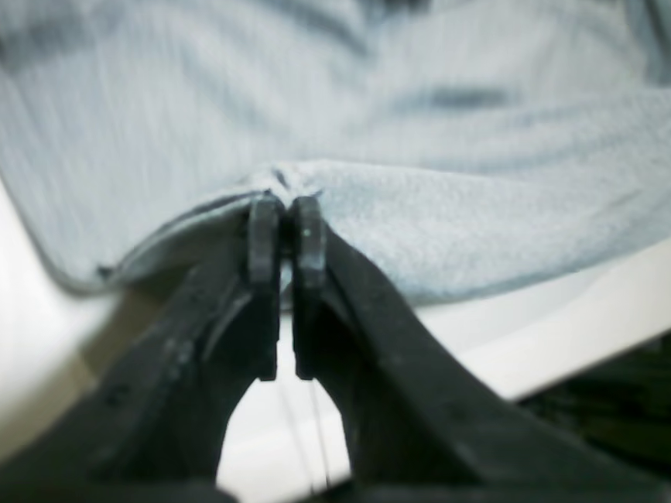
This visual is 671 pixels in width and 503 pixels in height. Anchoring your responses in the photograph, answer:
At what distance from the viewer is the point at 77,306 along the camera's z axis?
173 mm

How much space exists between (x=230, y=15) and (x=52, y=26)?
0.296 ft

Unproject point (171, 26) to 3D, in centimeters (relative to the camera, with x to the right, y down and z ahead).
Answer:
(-8.5, -11.6, 20.9)

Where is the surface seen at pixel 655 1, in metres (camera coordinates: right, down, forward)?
(0.334, -0.263, 0.477)

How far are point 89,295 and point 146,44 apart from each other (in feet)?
0.417

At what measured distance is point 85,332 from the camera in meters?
0.173

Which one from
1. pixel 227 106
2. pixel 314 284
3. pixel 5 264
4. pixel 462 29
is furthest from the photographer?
pixel 462 29

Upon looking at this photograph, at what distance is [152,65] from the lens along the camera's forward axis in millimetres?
204

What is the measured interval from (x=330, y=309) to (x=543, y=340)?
0.976 ft

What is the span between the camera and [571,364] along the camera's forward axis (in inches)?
13.45

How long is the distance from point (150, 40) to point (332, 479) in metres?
0.247

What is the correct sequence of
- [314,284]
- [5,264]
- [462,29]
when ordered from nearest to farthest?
[314,284] < [5,264] < [462,29]

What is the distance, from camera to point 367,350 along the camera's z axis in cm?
7.0

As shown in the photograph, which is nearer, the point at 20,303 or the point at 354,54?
the point at 20,303

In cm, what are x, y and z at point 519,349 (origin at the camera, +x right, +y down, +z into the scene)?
(13.0, 7.0, 31.5)

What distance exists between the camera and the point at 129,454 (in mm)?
50

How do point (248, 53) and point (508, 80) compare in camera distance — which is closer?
point (248, 53)

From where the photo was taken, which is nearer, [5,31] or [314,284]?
[314,284]

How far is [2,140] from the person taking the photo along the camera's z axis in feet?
0.549

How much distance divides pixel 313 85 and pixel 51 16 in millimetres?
139

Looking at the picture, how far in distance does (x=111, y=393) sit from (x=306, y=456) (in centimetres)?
18.3

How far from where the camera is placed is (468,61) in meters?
0.321

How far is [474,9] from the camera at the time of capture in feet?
1.114
